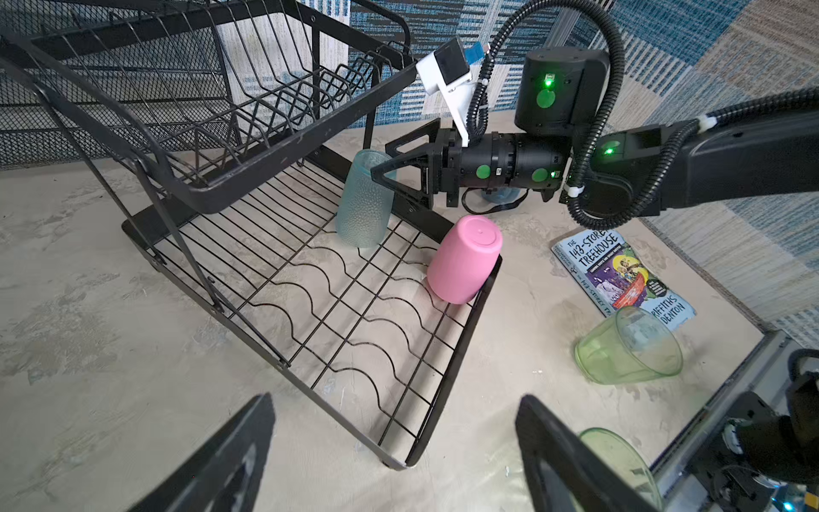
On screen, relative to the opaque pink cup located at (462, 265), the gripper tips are lower.
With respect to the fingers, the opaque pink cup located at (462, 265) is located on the right.
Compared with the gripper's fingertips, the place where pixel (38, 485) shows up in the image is lower.
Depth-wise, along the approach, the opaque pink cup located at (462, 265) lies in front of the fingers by 10 inches.
